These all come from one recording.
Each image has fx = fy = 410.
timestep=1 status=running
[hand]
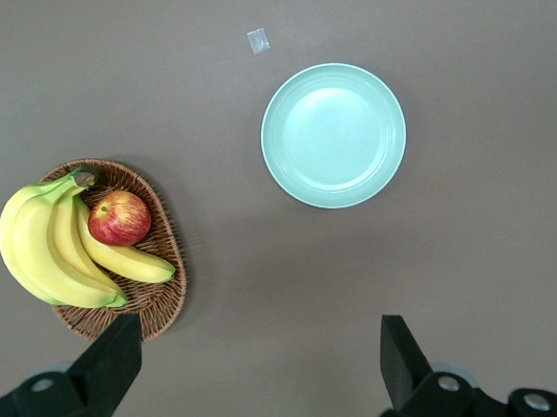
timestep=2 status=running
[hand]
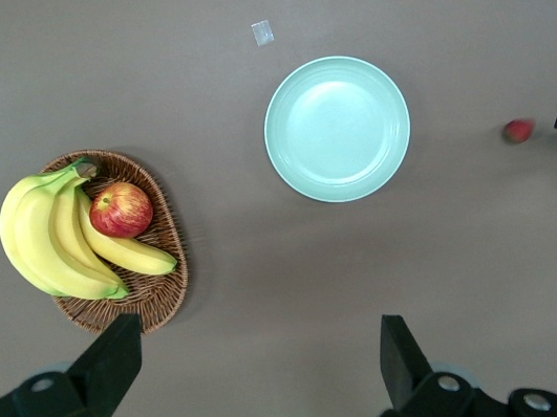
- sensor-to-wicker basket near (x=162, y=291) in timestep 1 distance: 0.590 m
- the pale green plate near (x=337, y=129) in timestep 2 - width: 0.198 m
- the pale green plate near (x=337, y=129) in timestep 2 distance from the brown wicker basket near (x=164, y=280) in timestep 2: 0.331 m
